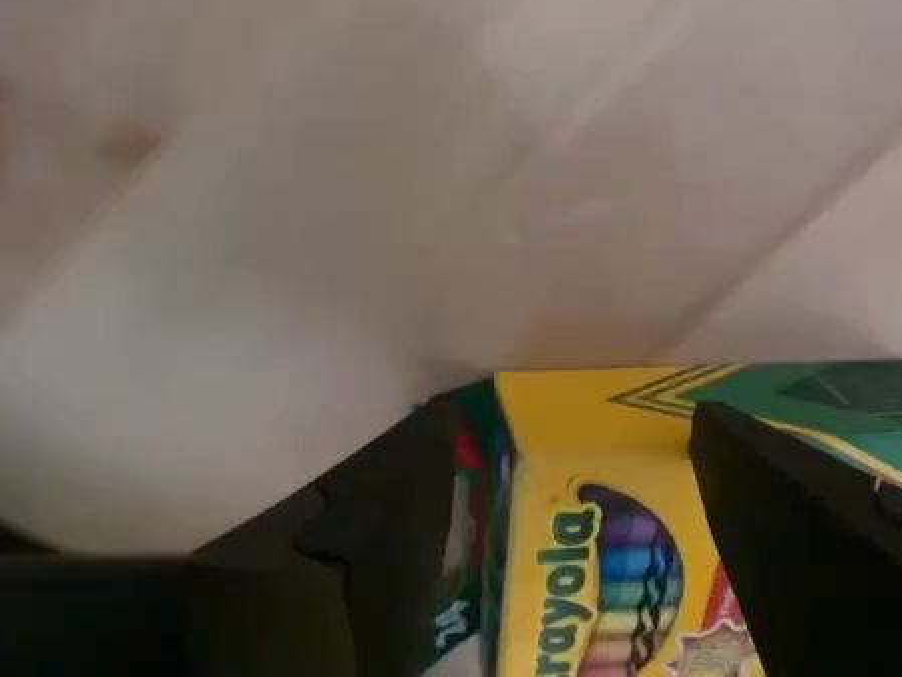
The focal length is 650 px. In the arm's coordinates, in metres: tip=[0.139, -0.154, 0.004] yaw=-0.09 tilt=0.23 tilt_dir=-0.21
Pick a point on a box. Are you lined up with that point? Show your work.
Box: pixel (599, 537)
Where the gripper would land: (579, 434)
Error right in the picture ≈ 0.002 m
Error up in the picture ≈ -0.017 m
Picture right, in the arm's axes = (cos(yaw), sin(yaw)) = (cos(-0.09), sin(-0.09)) = (0.996, -0.090)
Picture up, in the arm's axes = (-sin(yaw), cos(yaw)) = (0.090, 0.996)
Move = error right × picture right + error up × picture up = 0.002 × (0.996, -0.090) + (-0.017) × (0.090, 0.996) = (0.000, -0.017) m
Target = tip + move = (0.139, -0.154) + (0.000, -0.017) = (0.139, -0.171) m
Length of the move = √(0.000² + (-0.017)²) = 0.017 m
Lined up (within 0.02 m)? 0.017 < 0.02, so yes
